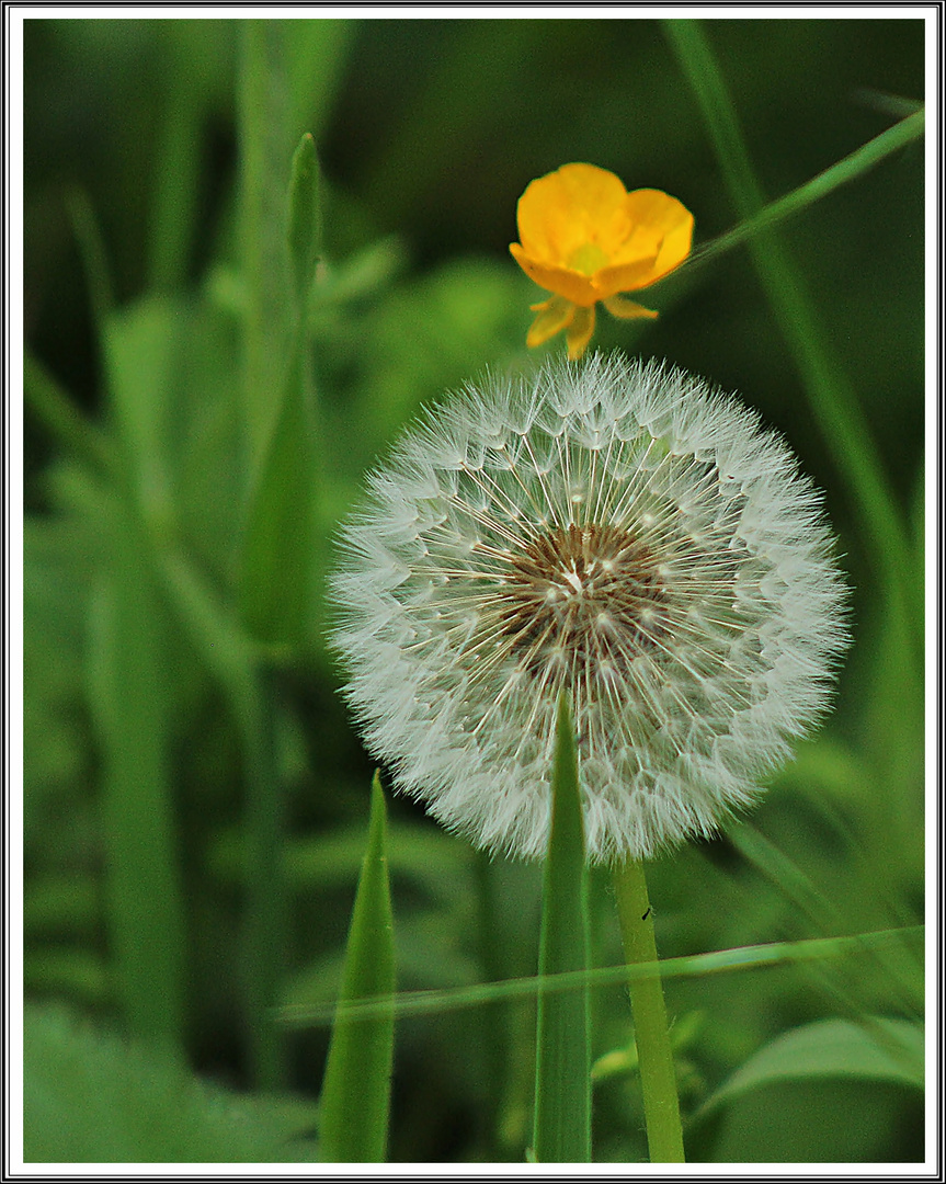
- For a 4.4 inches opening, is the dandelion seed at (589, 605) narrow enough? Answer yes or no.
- Yes
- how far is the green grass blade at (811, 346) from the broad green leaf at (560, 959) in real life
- 2.5 inches
